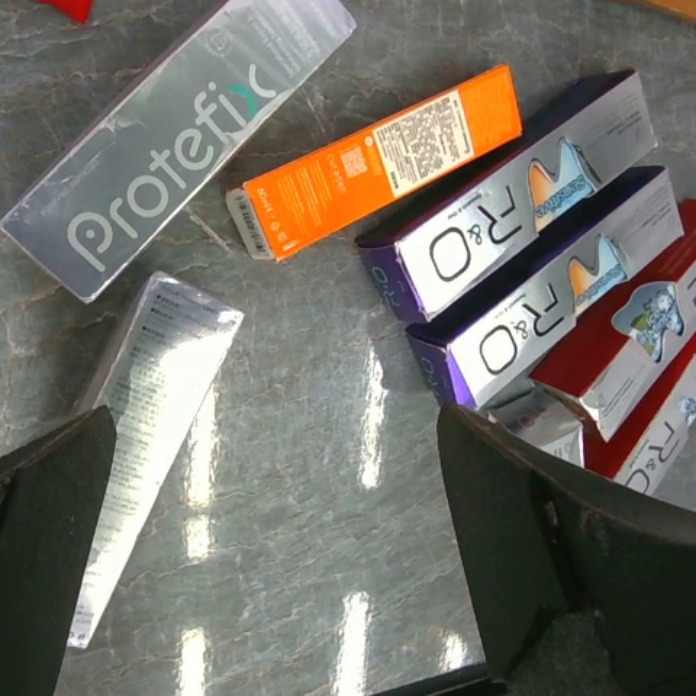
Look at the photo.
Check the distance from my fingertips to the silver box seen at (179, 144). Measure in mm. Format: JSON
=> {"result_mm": 135}
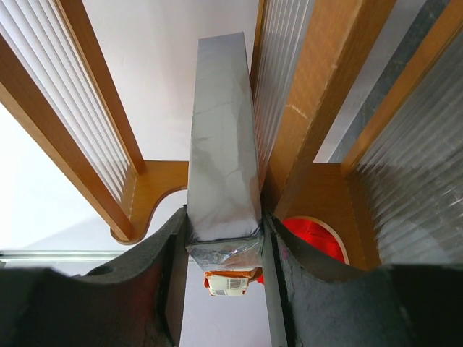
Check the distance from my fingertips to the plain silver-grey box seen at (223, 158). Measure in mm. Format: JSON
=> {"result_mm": 29}
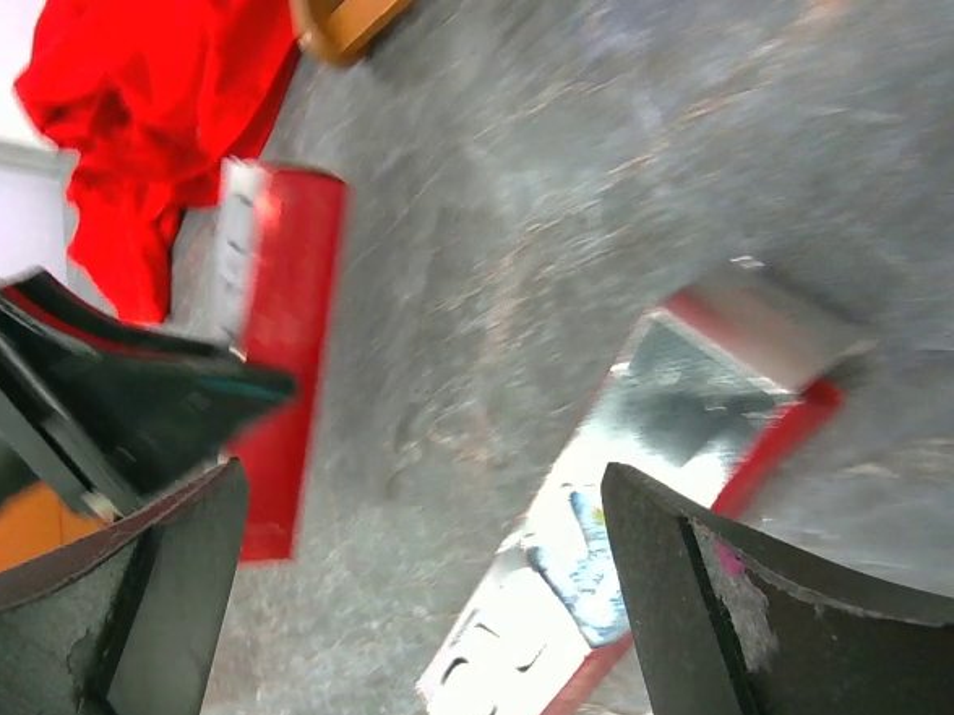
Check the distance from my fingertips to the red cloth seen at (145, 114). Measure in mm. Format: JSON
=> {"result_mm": 433}
